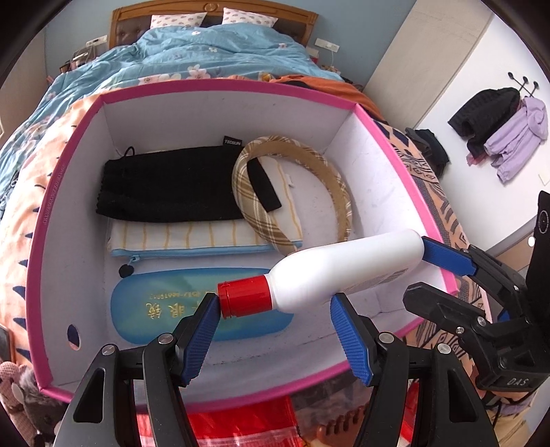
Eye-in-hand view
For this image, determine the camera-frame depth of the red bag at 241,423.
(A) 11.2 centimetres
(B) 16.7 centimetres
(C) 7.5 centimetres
A
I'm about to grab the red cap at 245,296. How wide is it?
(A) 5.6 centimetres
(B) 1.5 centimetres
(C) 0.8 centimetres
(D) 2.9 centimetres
D
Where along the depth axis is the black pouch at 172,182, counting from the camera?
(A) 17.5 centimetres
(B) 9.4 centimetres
A
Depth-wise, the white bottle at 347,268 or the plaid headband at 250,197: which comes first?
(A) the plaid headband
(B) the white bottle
B
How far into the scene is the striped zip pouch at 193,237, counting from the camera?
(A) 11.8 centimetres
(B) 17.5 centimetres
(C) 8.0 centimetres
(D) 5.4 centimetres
B
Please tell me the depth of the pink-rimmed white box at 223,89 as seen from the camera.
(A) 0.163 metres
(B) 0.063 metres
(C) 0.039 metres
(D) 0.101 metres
A
